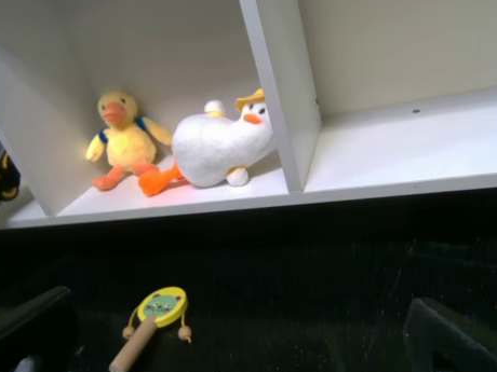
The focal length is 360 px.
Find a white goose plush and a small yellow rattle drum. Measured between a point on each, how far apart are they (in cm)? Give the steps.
White goose plush: pixel (219, 143), depth: about 34.9 cm
Small yellow rattle drum: pixel (159, 310), depth: about 34.1 cm
Difference across the image: about 17.2 cm
Depth difference = 34.9 - 34.1 = 0.8 cm
Straight-line distance = sqrt(difference across the image^2 + depth difference^2) = sqrt(17.2^2 + 0.8^2) = 17.2 cm
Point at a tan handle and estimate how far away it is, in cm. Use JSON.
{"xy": [133, 347], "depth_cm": 30.4}
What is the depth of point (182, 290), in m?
0.361
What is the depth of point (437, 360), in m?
0.084
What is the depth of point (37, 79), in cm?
43.8
